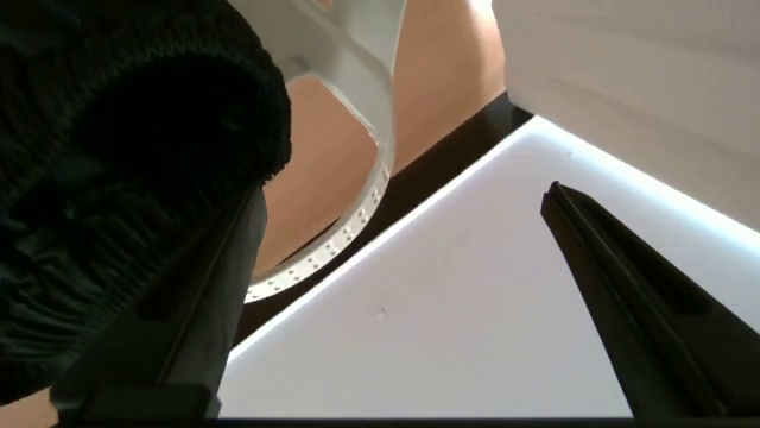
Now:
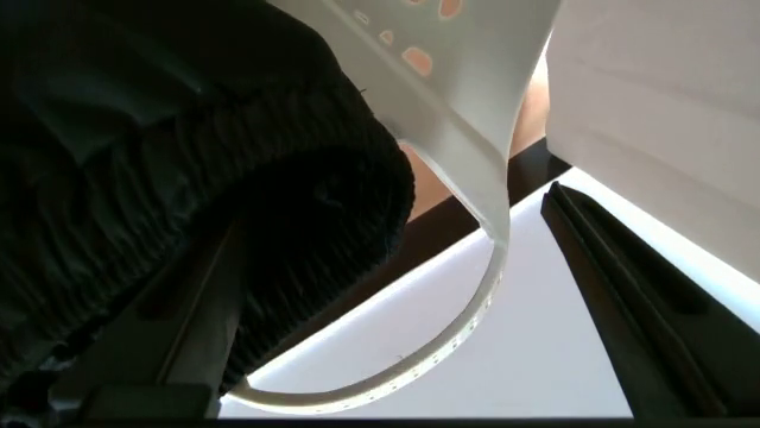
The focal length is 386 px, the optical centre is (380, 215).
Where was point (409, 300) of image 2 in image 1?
[389, 254]
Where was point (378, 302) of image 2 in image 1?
[360, 260]
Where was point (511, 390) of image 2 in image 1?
[491, 326]
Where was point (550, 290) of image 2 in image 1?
[523, 229]
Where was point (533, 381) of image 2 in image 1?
[511, 315]
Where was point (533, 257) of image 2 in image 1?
[506, 200]
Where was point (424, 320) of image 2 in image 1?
[405, 271]
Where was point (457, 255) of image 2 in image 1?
[433, 206]
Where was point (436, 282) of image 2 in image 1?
[414, 234]
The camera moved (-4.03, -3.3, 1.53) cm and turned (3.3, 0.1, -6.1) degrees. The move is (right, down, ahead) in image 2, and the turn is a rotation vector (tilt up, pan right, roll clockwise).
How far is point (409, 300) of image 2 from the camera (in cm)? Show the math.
Match in image 1: (389, 254)
Lens distortion: small
Without the rotation = (389, 254) rotated by (-3.3, -0.1, 6.1) degrees = (383, 277)
Disparity in x = 383 − 409 = -26 px
Pixels from centre = 383 − 380 = 3 px
Depth = (focal length × move right − pixels from centre × move ahead) / disparity = (386 × (-4.03) − 3 × 1.53) / (-26) = (-1555.58 − 4.59) / (-26) = -1560.17 / (-26) = 60.0 cm
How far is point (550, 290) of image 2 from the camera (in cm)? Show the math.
Match in image 1: (523, 229)
Lens distortion: small
Without the rotation = (523, 229) rotated by (-3.3, -0.1, 6.1) degrees = (519, 266)
Disparity in x = 519 − 550 = -31 px
Pixels from centre = 519 − 380 = 139 px
Depth = (focal length × move right − pixels from centre × move ahead) / disparity = (386 × (-4.03) − 139 × 1.53) / (-31) = (-1555.58 − 212.67) / (-31) = -1768.25 / (-31) = 57.0 cm
